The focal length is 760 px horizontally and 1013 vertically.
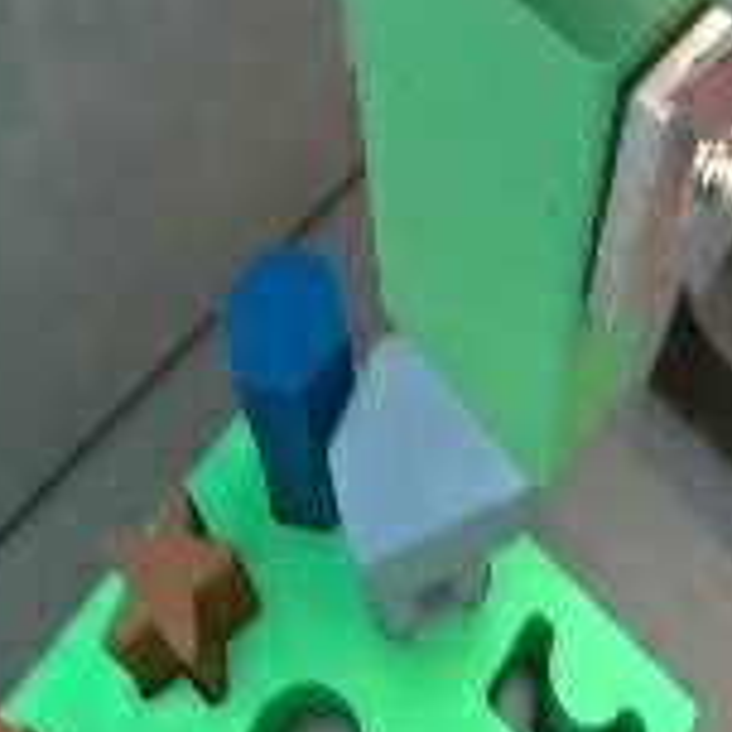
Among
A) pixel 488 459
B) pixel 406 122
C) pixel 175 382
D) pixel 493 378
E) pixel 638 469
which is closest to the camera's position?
pixel 406 122

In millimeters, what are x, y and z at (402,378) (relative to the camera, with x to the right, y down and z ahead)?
(13, 3, 272)

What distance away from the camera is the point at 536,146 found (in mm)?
121

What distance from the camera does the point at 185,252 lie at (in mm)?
452

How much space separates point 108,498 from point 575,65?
1.242 feet

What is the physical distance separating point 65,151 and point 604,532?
12.88 inches

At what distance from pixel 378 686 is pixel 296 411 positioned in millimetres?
106

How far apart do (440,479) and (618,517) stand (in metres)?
0.18

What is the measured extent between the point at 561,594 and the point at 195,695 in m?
0.16

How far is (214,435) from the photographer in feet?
1.45

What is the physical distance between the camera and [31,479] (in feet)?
1.40

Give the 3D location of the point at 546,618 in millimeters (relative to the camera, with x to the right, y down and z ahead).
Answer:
(81, 85, 337)

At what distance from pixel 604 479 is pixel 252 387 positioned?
219 mm

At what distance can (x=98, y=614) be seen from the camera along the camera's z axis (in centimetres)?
35.5

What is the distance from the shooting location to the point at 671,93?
4.04 inches

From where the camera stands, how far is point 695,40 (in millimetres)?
106

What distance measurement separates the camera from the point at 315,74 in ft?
1.56

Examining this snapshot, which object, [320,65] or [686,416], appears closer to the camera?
[686,416]

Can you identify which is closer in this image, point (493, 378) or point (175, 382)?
point (493, 378)

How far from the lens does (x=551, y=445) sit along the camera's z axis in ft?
0.58

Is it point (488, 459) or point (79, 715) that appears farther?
point (79, 715)

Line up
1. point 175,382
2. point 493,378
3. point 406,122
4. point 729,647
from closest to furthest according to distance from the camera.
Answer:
point 406,122
point 493,378
point 729,647
point 175,382

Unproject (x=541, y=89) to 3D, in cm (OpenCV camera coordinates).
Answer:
(2.7, -3.2, 11.3)
